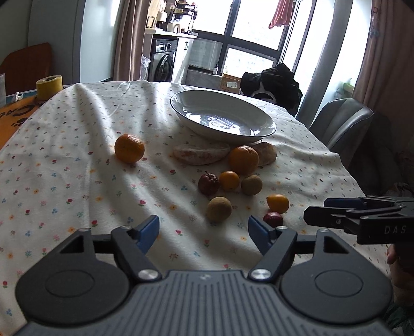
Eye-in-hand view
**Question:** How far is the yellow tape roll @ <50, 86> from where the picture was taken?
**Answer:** About 33.5 cm

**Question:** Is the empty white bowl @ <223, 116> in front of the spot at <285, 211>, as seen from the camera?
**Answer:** No

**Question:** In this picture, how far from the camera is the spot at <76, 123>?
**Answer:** About 28.4 cm

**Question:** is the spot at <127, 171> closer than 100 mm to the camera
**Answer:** No

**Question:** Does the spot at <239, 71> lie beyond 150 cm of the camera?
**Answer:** Yes

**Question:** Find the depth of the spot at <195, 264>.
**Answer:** About 15.2 cm

